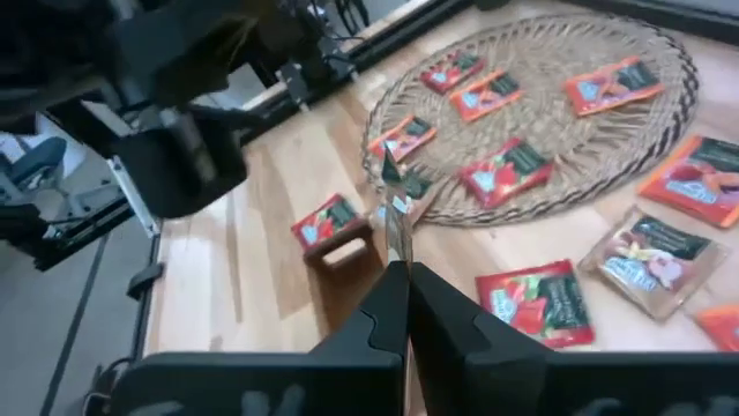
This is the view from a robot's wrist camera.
(1) Width of the red sachet seen at (514, 169) please. No need to be exact.
Solution: 7 centimeters, roughly.
(2) How far away does the red sachet seen at (514, 169) sit from the point where this was shot? No need to be exact.
Solution: Around 37 centimeters.
